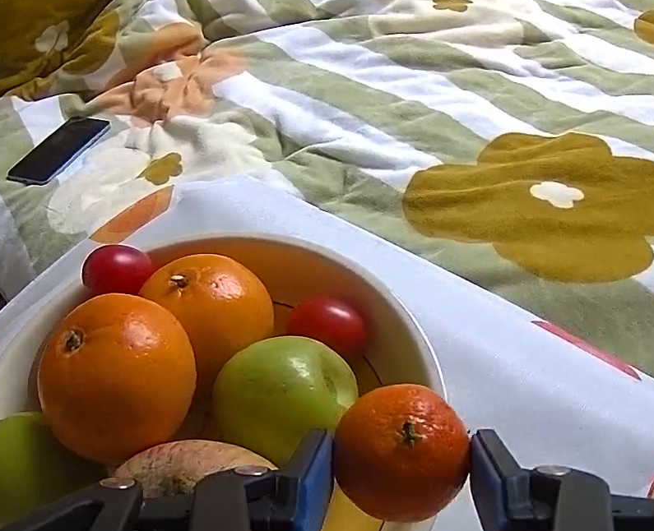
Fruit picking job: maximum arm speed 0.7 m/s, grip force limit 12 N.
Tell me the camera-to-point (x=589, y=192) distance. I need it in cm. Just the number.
58.0
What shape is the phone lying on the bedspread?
The phone is a flat rectangle with rounded corners.
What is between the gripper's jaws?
A small orange citrus fruit is between the gripper's jaws.
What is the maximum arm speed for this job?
0.7 m/s
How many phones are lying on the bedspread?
Just one.
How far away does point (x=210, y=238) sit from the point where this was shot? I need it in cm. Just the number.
28.4
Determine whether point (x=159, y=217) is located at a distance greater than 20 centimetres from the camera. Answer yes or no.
Yes
